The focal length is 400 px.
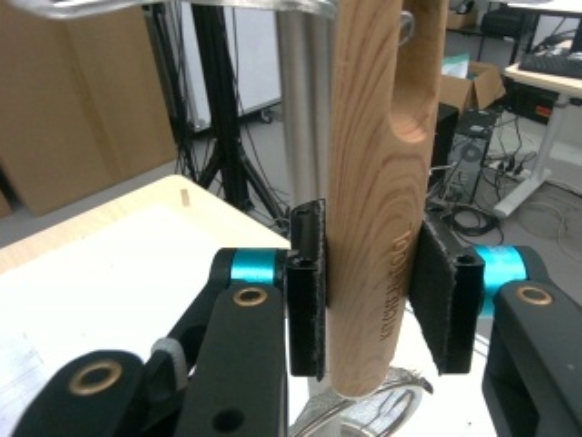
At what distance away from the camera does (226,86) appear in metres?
1.454

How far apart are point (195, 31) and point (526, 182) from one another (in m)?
1.533

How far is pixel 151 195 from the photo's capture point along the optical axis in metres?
0.766

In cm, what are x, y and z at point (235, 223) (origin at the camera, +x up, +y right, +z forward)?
(-0.8, -9.3, 68.6)

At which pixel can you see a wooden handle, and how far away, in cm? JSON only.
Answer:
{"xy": [379, 201], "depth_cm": 8.3}

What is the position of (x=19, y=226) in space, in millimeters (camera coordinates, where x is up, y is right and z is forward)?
(-35, -1148, 1774)

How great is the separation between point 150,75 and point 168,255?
1.590 m

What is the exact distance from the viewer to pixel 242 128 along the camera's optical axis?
2507 mm

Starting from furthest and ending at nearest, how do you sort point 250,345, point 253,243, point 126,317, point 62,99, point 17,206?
1. point 17,206
2. point 62,99
3. point 253,243
4. point 126,317
5. point 250,345

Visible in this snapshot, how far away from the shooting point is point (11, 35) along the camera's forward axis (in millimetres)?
1531

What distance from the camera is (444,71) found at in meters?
2.371

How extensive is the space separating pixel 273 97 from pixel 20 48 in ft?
4.616

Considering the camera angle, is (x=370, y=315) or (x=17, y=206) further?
(x=17, y=206)

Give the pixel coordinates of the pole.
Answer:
(302, 101)

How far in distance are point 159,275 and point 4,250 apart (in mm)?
281

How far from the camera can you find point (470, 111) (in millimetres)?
1747

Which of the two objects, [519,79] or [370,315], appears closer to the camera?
[370,315]

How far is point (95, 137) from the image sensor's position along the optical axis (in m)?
1.868

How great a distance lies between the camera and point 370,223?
0.086m
